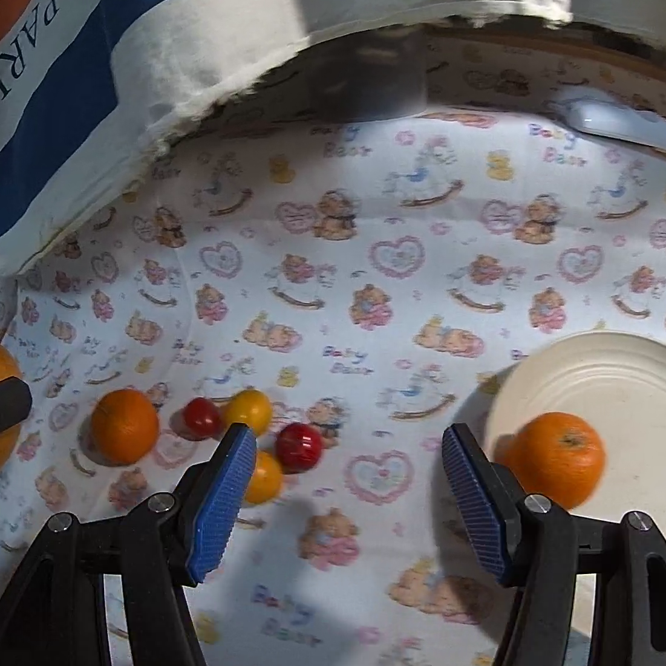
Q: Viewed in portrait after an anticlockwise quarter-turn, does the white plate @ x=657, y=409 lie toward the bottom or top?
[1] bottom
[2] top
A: [2]
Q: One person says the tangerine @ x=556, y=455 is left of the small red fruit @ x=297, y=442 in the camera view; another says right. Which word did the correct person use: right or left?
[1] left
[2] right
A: [2]
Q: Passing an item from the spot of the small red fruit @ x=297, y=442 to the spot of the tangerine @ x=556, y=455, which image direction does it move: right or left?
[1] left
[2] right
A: [2]
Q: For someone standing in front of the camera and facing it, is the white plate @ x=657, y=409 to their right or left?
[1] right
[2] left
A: [2]
